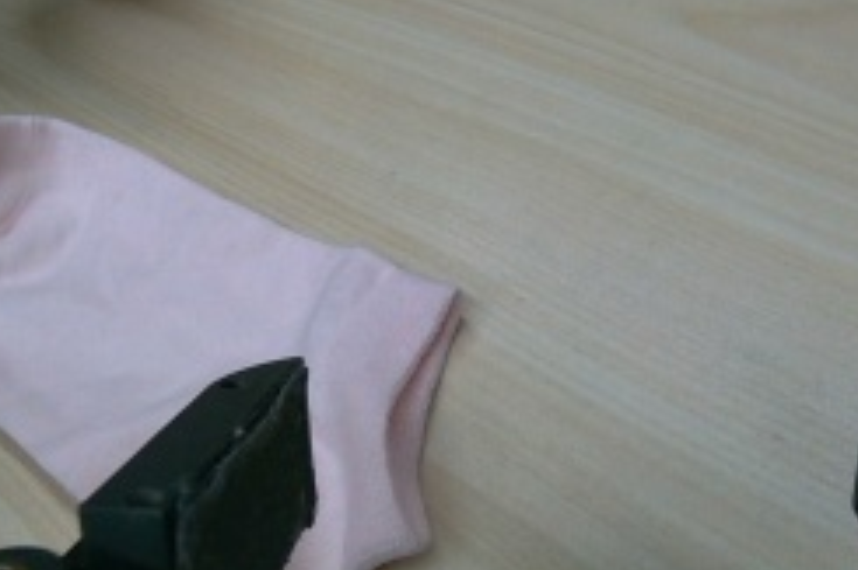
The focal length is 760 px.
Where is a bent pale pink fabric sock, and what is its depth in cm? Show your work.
Location: (82, 288)
Opposite edges: (80, 499), (213, 194)
Size in the image = sqrt((213 - 80)^2 + (499 - 194)^2) = 333 px
True size: about 8.4 cm
Depth = focal length * true size / size in the image = 760 * 8.4 / 333 = 19.2 cm
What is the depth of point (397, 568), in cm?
15.1
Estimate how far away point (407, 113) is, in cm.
20.9
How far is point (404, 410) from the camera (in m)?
0.164
